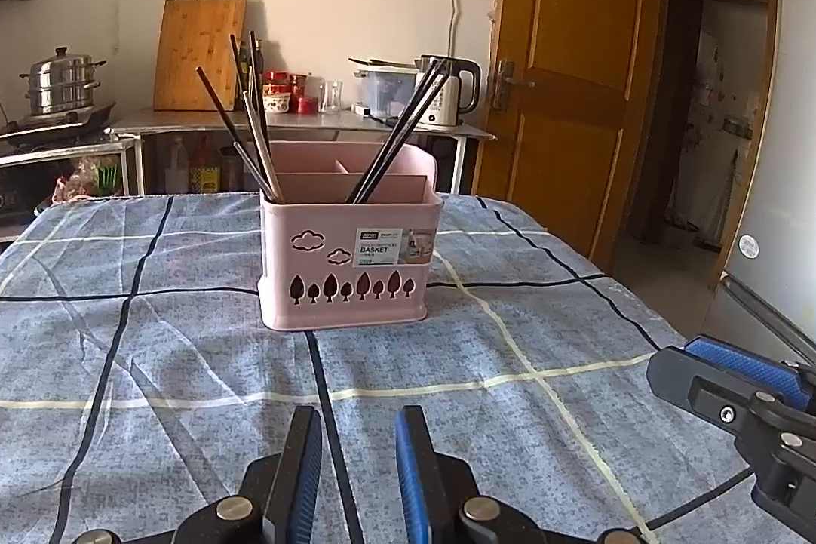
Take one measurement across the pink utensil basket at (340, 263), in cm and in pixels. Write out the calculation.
Real size ≈ 14.2 cm
Opposite edges: (262, 235), (434, 238)
Size in pixels = √((434 − 262)² + (238 − 235)²) = 172 px
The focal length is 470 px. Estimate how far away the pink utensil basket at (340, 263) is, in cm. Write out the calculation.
Distance = focal length × real size / size in pixels = 470 × 14.2 / 172 = 38.8 cm
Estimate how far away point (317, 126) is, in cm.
130.5
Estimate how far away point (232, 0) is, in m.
1.371
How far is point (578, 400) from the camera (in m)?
0.328
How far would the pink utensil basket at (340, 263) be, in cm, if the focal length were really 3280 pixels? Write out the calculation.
Distance = focal length × real size / size in pixels = 3280 × 14.2 / 172 = 270.8 cm
